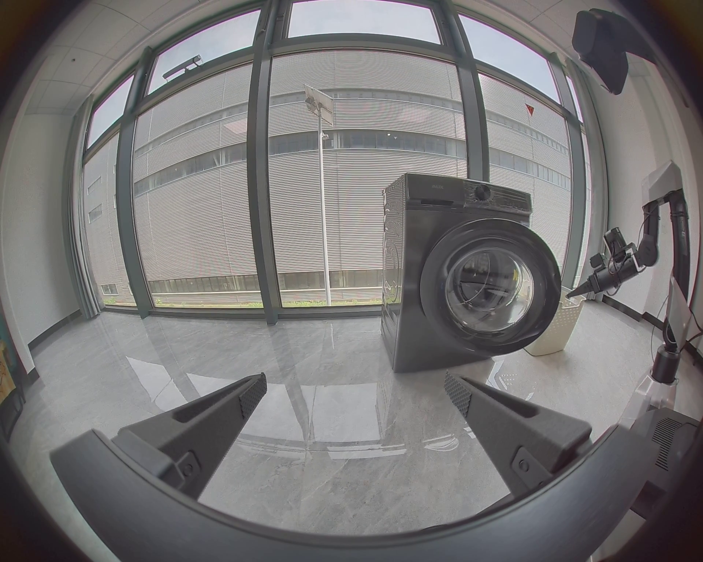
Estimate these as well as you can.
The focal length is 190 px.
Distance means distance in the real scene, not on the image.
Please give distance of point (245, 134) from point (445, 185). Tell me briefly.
Close to 1.306 meters.
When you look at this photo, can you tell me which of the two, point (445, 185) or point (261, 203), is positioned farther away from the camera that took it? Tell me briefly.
point (261, 203)
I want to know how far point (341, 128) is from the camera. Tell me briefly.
Maybe 1.029 meters.
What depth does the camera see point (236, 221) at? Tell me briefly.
Looks like 1.184 meters.
